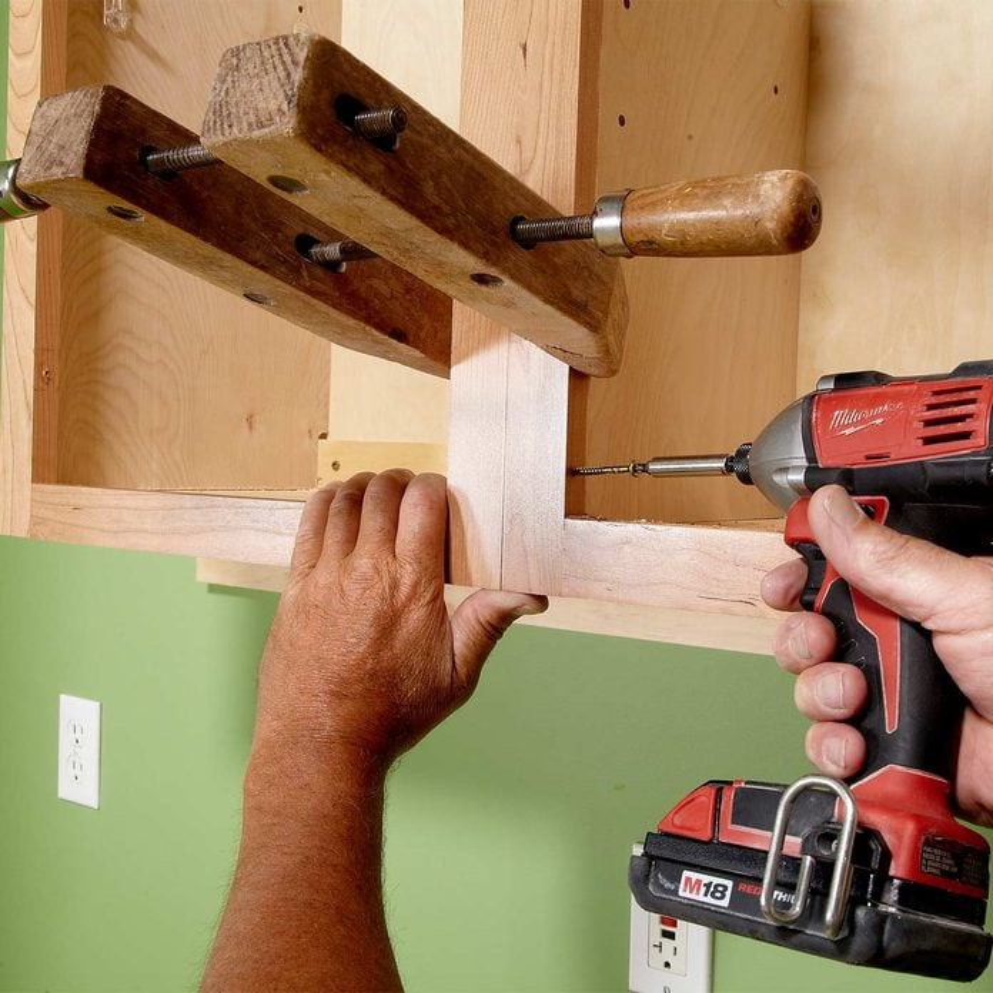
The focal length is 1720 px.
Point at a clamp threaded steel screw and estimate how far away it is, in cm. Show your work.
Location: (552, 228)
Opposite edges: (511, 233), (592, 226)
Apparent size = √((592 − 511)² + (233 − 226)²) = 81 px
True size ≈ 3.5 cm
Depth = focal length × true size ÷ apparent size = 1720 × 3.5 ÷ 81 = 74.3 cm
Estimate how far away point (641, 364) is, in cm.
94.2
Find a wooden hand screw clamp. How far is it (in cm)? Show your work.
Location: (223, 224)
Opposite edges: (34, 121), (450, 353)
Apparent size = √((450 − 34)² + (353 − 121)²) = 476 px
True size ≈ 22.5 cm
Depth = focal length × true size ÷ apparent size = 1720 × 22.5 ÷ 476 = 81.3 cm
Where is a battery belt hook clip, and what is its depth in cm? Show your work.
Location: (809, 861)
Opposite edges: (793, 922), (822, 776)
Apparent size = √((822 − 793)² + (922 − 776)²) = 149 px
True size ≈ 6.5 cm
Depth = focal length × true size ÷ apparent size = 1720 × 6.5 ÷ 149 = 75.0 cm
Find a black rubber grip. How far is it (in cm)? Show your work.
Location: (890, 676)
Opposite edges: (808, 542), (948, 776)
Apparent size = √((948 − 808)² + (776 − 542)²) = 273 px
True size ≈ 12.7 cm
Depth = focal length × true size ÷ apparent size = 1720 × 12.7 ÷ 273 = 80.0 cm
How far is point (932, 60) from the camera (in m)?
1.073
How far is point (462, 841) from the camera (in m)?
1.337
